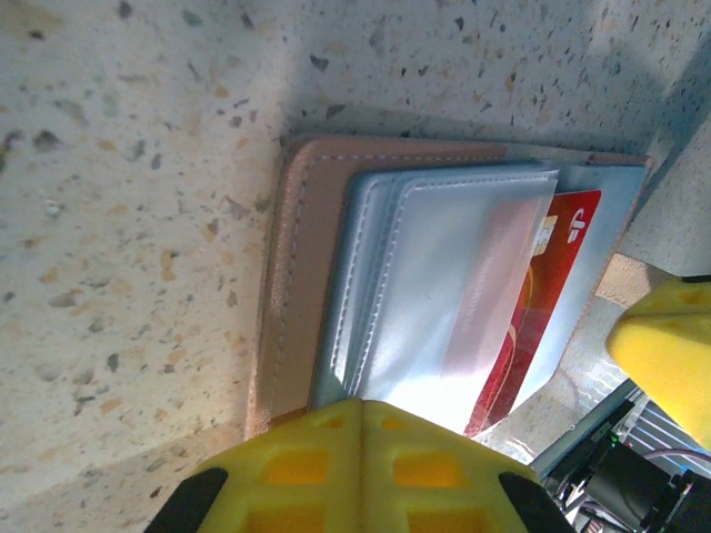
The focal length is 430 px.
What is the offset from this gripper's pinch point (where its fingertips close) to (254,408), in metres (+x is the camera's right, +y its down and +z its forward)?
(-0.020, -0.008, -0.012)

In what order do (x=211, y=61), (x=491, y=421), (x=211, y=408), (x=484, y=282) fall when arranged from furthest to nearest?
(x=491, y=421), (x=484, y=282), (x=211, y=408), (x=211, y=61)

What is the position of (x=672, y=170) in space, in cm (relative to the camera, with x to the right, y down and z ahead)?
(15.4, -4.6, 20.8)

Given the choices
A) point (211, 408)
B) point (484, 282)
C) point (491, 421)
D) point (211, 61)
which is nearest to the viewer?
point (211, 61)

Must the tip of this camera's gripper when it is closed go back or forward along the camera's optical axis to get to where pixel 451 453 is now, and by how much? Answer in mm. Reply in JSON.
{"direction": "back", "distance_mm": 25}

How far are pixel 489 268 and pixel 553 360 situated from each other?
9.8 cm

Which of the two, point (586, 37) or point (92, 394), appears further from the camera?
point (586, 37)

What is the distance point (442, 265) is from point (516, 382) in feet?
0.272

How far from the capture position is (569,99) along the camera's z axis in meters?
0.114

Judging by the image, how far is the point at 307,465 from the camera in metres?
0.071

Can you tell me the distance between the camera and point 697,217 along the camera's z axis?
0.981ft

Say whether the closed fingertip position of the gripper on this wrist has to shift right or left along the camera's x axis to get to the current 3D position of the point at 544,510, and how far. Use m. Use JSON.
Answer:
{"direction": "right", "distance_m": 0.023}

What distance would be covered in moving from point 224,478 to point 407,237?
47 mm

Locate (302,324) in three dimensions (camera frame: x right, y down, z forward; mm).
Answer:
(-9, 10, 75)

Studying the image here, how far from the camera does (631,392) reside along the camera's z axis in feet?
1.631

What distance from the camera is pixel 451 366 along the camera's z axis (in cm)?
10.9

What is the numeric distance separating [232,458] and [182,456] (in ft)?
0.061

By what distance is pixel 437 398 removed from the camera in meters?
0.112

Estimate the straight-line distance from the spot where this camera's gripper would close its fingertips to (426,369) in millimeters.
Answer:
20

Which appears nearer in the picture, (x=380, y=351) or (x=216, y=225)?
(x=216, y=225)

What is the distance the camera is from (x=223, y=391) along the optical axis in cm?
7.9

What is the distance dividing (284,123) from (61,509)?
0.226 ft

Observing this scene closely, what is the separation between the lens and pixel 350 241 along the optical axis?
0.230 ft

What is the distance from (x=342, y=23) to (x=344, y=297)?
0.042 meters

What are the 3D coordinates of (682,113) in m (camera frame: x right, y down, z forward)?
(0.138, -0.064, 0.180)

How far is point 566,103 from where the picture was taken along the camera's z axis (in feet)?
0.373

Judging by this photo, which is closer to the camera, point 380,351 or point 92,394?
point 92,394
